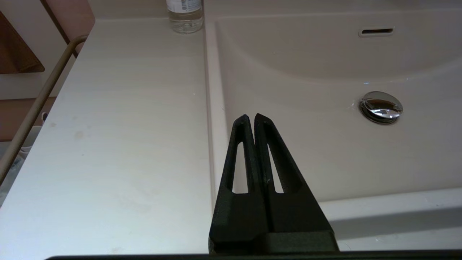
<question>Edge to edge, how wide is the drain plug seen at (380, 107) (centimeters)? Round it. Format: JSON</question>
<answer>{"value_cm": 7}</answer>
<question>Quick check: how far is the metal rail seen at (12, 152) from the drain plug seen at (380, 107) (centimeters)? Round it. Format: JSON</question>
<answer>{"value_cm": 63}</answer>
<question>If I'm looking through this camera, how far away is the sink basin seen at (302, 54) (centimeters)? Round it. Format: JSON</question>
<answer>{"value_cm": 44}</answer>
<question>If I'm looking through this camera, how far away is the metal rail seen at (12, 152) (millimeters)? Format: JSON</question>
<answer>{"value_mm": 377}</answer>
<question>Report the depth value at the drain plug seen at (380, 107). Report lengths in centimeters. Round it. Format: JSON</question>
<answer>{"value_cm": 42}</answer>
